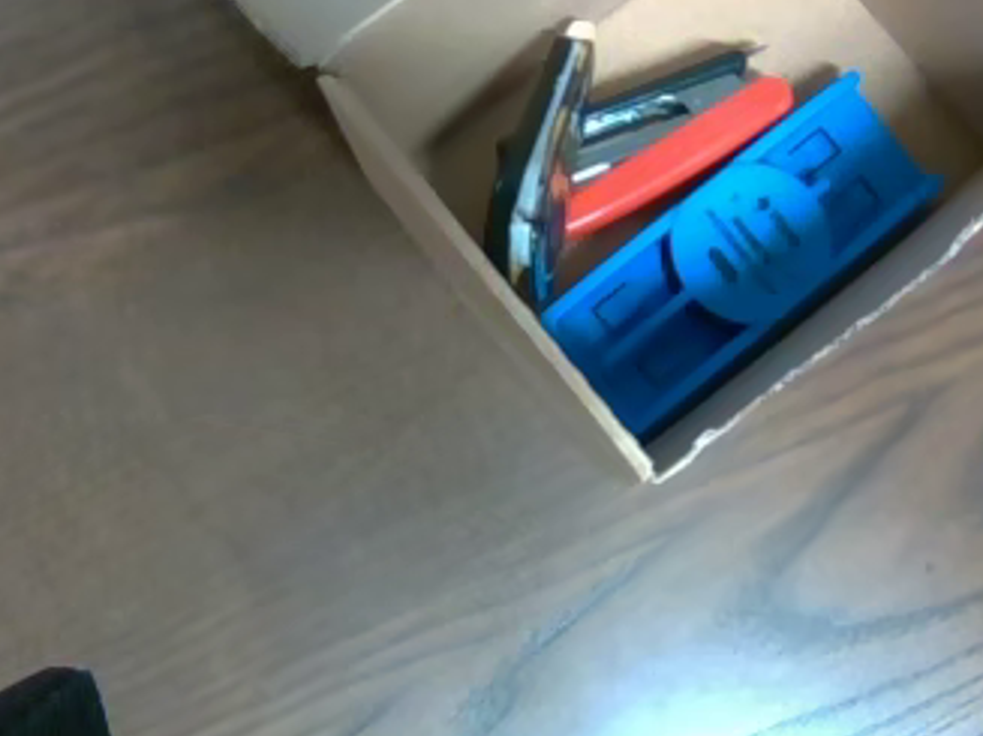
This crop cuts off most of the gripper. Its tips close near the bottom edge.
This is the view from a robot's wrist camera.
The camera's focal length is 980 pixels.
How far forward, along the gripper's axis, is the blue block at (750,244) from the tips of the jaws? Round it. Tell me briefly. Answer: About 24 centimetres.
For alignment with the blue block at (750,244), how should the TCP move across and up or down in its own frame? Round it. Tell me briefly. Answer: Go 7 centimetres to the right and 3 centimetres down.
